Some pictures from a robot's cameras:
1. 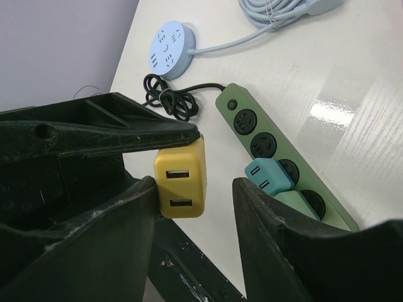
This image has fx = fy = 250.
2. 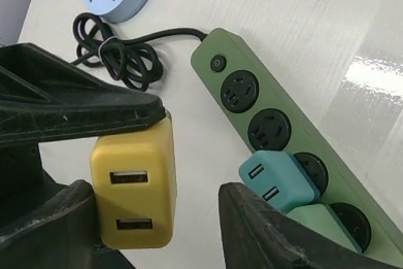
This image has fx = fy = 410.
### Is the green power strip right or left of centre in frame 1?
right

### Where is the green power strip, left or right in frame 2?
right

